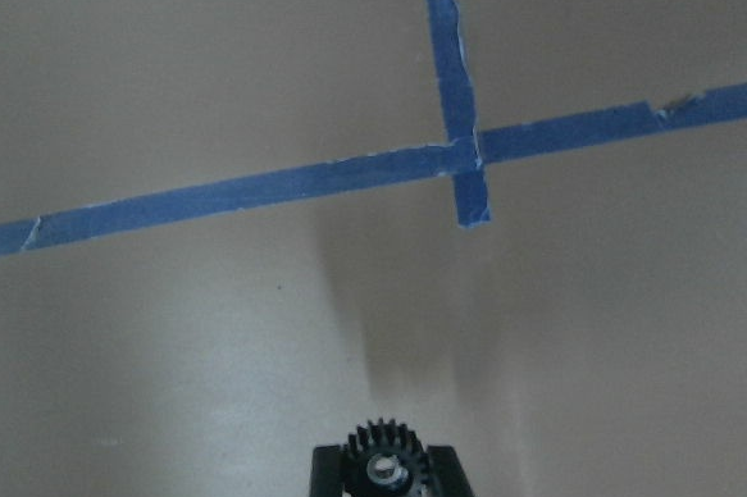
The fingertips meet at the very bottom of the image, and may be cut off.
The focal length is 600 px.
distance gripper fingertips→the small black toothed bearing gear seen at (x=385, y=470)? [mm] ~16 mm
